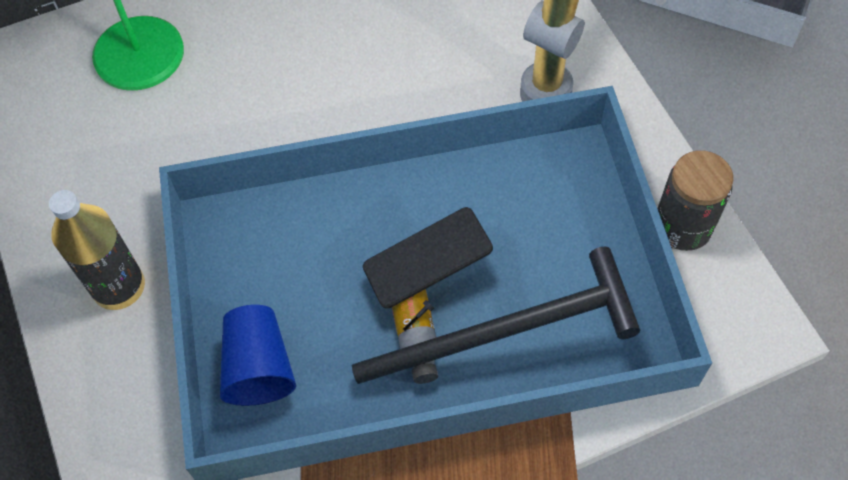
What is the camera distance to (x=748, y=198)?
241.7cm

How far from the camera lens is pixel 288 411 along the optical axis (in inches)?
48.16

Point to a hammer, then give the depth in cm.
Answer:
[517, 323], 118.0 cm

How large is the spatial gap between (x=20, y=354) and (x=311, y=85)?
1.847 ft

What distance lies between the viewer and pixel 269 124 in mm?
1427

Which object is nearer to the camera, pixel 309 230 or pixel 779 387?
pixel 309 230

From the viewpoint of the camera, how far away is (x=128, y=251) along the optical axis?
1.25 metres

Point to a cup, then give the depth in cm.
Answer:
[254,358], 116.6 cm

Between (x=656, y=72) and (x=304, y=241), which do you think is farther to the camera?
(x=656, y=72)

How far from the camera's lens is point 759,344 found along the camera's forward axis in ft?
4.11

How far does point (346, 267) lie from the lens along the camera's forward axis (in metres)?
1.31

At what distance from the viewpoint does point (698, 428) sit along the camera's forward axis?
7.070 ft

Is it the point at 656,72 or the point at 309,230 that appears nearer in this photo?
the point at 309,230

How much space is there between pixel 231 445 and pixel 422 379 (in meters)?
0.24

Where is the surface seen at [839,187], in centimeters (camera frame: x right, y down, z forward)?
(98.4, -12.4, 242.5)

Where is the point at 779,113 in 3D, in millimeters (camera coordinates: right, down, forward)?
(879, -313, 2530)

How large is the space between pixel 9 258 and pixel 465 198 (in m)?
0.60

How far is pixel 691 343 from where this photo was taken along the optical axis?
1.19 m

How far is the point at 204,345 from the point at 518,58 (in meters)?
0.60
